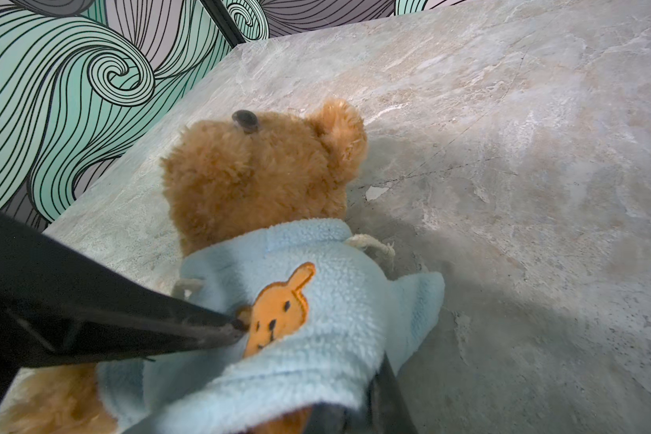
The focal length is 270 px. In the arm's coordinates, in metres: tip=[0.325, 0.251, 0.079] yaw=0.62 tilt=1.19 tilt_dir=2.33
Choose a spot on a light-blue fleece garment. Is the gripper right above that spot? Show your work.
Light-blue fleece garment: at (197, 397)
Spot straight below the gripper: (354, 355)
Gap right in the picture ≈ -0.035 m
Gap up in the picture ≈ -0.013 m
Picture right, in the arm's axes = (cos(yaw), sin(yaw)) = (cos(0.62), sin(0.62)) = (0.814, 0.581)
Picture up, in the arm's axes = (-sin(yaw), cos(yaw)) = (-0.581, 0.814)
Move = gap right × picture right + gap up × picture up = -0.035 × (0.814, 0.581) + (-0.013) × (-0.581, 0.814) = (-0.021, -0.031) m
Goal = tip + move = (0.325, 0.251) + (-0.021, -0.031) = (0.304, 0.220) m
Length of the move = √((-0.021)² + (-0.031)²) = 0.037 m
Lined up (within 0.02 m)? 0.037 ≥ 0.02, so no
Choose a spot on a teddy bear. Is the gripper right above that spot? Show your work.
Teddy bear: at (260, 172)
Spot straight below the gripper: (354, 355)
Gap right in the picture ≈ -0.043 m
Gap up in the picture ≈ 0.080 m
Picture right, in the arm's axes = (cos(yaw), sin(yaw)) = (cos(0.62), sin(0.62)) = (0.814, 0.581)
Picture up, in the arm's axes = (-sin(yaw), cos(yaw)) = (-0.581, 0.814)
Move = gap right × picture right + gap up × picture up = -0.043 × (0.814, 0.581) + 0.080 × (-0.581, 0.814) = (-0.081, 0.040) m
Goal = tip + move = (0.325, 0.251) + (-0.081, 0.040) = (0.244, 0.291) m
Length of the move = √((-0.081)² + 0.040²) = 0.090 m
Lined up (within 0.02 m)? 0.090 ≥ 0.02, so no
